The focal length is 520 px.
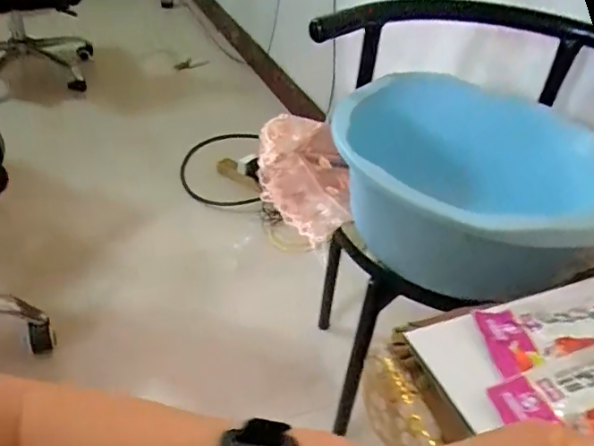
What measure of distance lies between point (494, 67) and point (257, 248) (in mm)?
665

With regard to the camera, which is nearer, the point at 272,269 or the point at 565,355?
the point at 565,355

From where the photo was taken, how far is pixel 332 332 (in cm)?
106.2

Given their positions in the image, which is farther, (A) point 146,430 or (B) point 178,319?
(B) point 178,319

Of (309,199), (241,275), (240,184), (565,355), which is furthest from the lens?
(240,184)

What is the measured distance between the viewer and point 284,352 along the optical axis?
109.1cm

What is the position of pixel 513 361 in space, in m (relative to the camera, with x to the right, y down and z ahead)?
(0.166, 0.106, 0.398)

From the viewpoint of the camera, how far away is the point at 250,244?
1252 mm

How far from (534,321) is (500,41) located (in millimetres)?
787

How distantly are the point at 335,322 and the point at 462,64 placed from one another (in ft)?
1.93

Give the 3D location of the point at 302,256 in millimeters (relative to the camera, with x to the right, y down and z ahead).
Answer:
(13, 79, 1225)

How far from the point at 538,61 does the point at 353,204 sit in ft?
2.12

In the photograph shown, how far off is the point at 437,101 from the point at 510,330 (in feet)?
1.35

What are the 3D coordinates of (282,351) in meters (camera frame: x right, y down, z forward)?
(-0.032, 0.271, 1.090)

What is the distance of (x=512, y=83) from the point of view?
3.643 feet

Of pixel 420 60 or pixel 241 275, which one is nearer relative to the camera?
pixel 420 60

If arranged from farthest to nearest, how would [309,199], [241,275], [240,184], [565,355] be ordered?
[240,184], [241,275], [309,199], [565,355]

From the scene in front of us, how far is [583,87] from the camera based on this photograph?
867 millimetres

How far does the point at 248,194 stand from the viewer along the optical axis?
1.30 m

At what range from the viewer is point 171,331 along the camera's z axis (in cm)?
108.6

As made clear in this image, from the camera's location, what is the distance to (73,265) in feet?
4.55

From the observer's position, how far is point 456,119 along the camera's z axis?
77.0cm

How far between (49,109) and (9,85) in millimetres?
122
